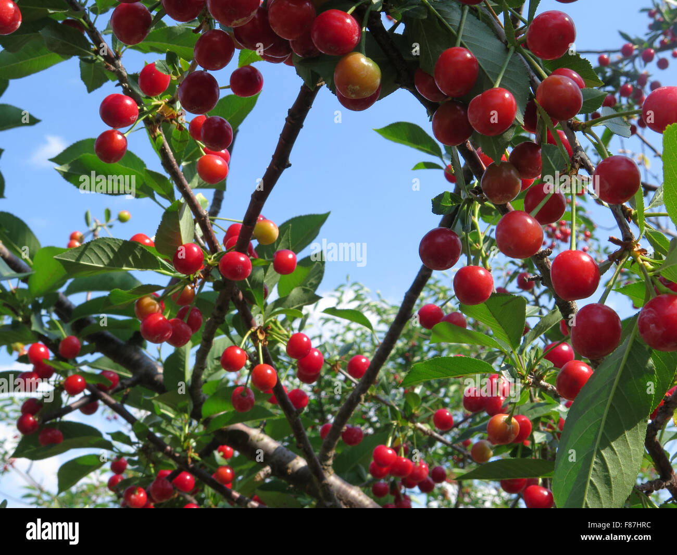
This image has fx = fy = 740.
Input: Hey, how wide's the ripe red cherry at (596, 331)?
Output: approx. 20 mm
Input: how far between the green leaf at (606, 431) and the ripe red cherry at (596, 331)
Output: approx. 40 mm
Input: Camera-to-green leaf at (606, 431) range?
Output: approx. 277 mm
